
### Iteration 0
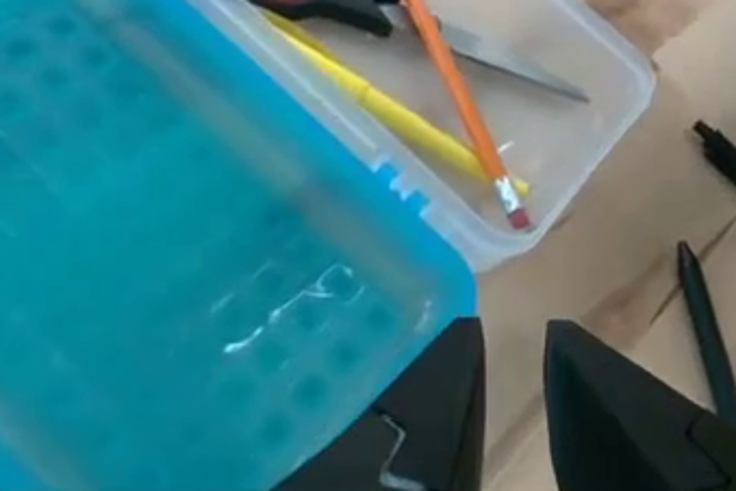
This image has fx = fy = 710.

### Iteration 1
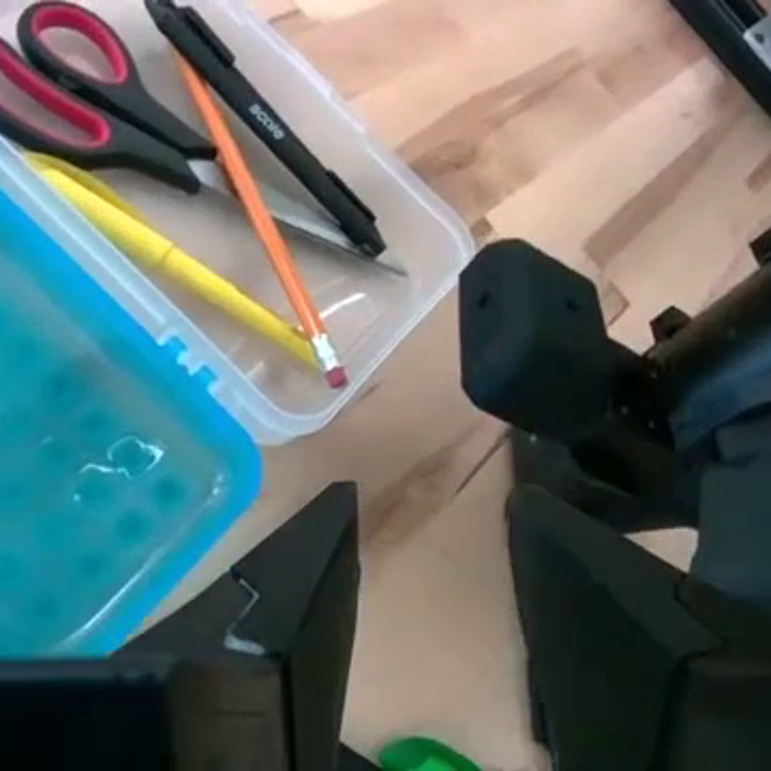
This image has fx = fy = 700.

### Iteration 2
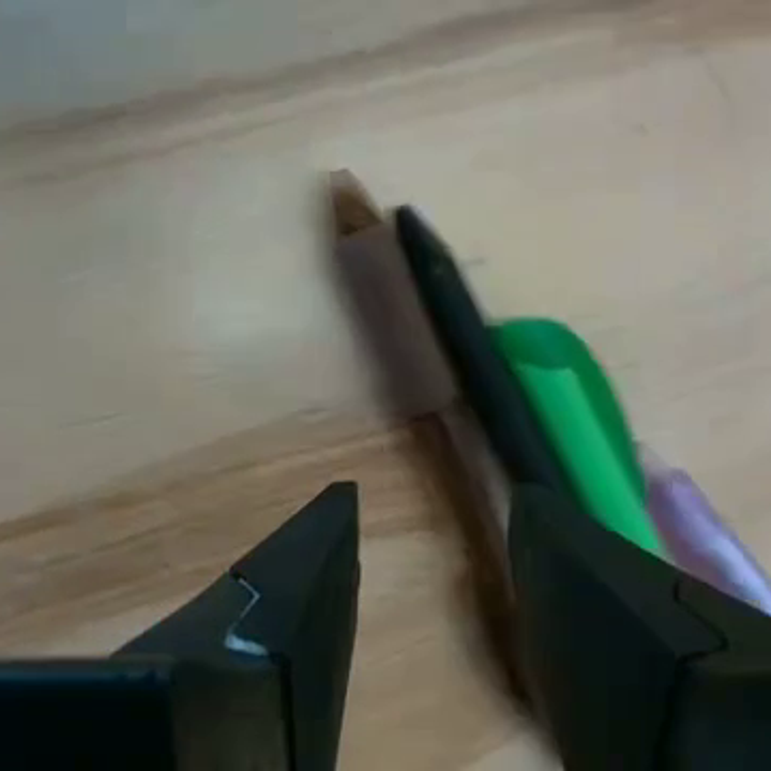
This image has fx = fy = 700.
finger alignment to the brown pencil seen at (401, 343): left 0.4 centimeters, up 1.6 centimeters
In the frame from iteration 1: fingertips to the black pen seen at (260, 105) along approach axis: 23.6 centimeters
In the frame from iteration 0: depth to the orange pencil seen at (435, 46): 31.0 centimeters
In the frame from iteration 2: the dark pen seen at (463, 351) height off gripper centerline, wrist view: up 1.6 centimeters
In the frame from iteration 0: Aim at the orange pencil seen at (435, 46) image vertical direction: up
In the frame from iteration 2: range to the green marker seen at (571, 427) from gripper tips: 4.9 centimeters
